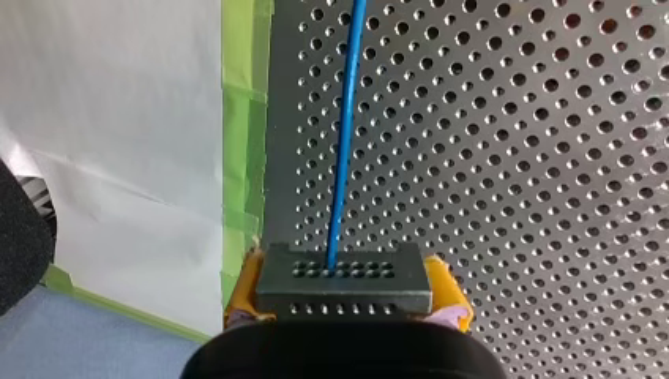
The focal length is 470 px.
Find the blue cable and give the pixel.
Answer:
(344,135)

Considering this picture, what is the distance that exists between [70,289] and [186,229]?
28.1 centimetres

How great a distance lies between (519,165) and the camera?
0.344m

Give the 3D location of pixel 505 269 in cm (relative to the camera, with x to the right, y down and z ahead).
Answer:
(14.0, 5.5, 39.3)

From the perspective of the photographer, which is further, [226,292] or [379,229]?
[226,292]

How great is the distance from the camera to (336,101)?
365 mm

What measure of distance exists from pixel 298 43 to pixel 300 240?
7.36 inches

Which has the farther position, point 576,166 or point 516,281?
point 516,281

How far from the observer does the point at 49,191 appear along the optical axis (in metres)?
0.597

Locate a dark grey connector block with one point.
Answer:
(343, 280)

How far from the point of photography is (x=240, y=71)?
1.231ft

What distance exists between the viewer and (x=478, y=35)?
303mm

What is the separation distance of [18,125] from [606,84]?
0.579 m

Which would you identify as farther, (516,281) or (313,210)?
(313,210)

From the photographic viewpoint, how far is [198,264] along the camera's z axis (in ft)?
1.740

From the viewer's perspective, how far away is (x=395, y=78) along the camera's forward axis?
0.336 metres

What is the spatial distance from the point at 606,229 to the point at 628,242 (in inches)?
0.71

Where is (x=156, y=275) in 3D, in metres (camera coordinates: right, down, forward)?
(-0.216, 0.087, 0.573)

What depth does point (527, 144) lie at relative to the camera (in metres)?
0.333
